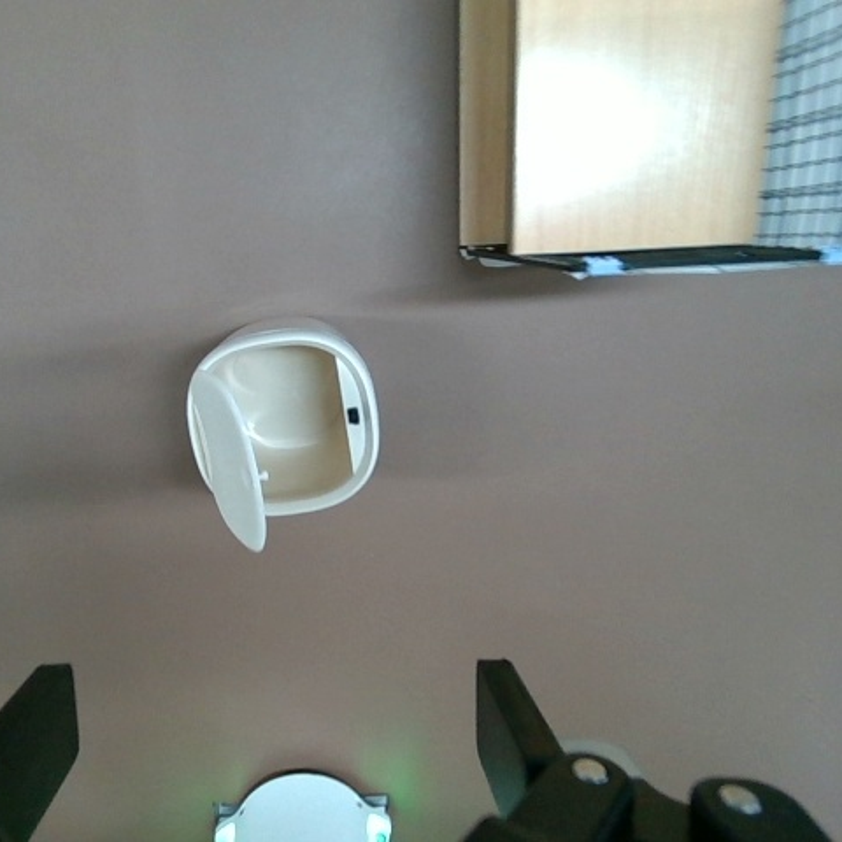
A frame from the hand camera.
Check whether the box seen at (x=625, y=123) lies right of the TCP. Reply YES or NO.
YES
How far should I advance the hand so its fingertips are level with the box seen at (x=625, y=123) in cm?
~28.4 cm
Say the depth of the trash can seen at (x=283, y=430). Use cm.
~56.9 cm
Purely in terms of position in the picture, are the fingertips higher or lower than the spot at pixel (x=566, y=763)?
Higher
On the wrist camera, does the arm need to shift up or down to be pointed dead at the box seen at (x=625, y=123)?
Up
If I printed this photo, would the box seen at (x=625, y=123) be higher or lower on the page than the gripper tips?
Higher
